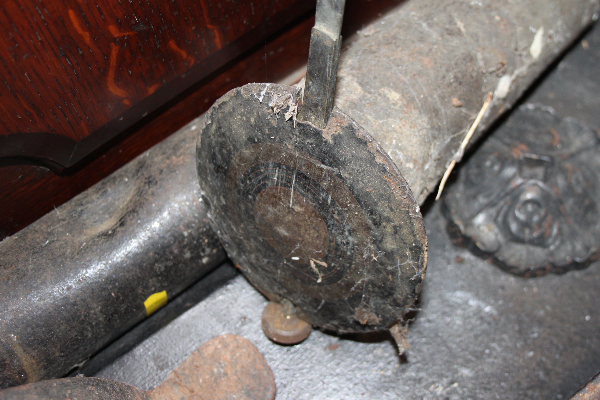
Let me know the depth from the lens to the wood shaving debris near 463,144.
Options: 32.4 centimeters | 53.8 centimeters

32.4 centimeters

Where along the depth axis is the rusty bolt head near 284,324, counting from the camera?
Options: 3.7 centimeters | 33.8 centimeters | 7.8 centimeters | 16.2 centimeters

33.8 centimeters

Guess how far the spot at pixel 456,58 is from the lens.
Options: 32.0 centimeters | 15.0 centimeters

32.0 centimeters

